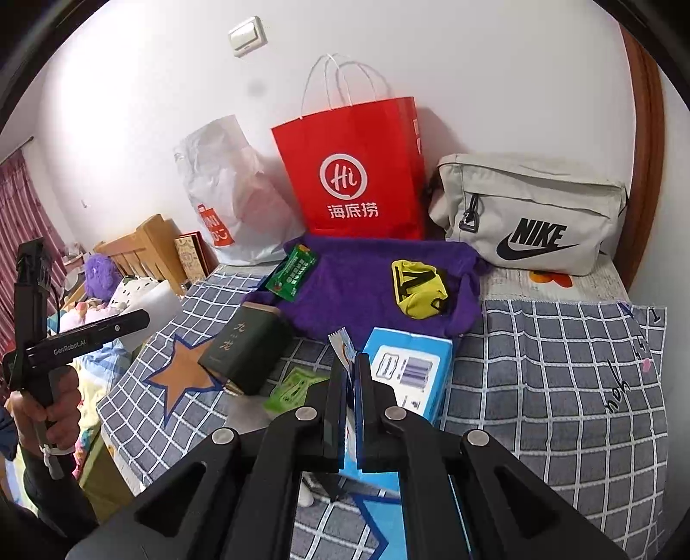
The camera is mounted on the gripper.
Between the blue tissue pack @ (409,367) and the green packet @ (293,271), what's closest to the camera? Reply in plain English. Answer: For the blue tissue pack @ (409,367) versus the green packet @ (293,271), closer to the camera is the blue tissue pack.
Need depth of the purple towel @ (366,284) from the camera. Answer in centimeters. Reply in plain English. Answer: The z-distance from the camera to the purple towel @ (366,284) is 43.4 cm.
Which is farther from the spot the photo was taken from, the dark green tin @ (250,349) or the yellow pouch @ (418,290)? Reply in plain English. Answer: Of the two, the dark green tin @ (250,349) and the yellow pouch @ (418,290), the farther is the yellow pouch.
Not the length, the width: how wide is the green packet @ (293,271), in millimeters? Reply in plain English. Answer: The real-world width of the green packet @ (293,271) is close to 54 mm.
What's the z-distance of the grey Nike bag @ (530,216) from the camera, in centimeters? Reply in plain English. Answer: Along the camera's viewing axis, the grey Nike bag @ (530,216) is 31.8 cm out.
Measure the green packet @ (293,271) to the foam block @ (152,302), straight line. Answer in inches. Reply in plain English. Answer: The distance of the green packet @ (293,271) from the foam block @ (152,302) is about 11.2 in.
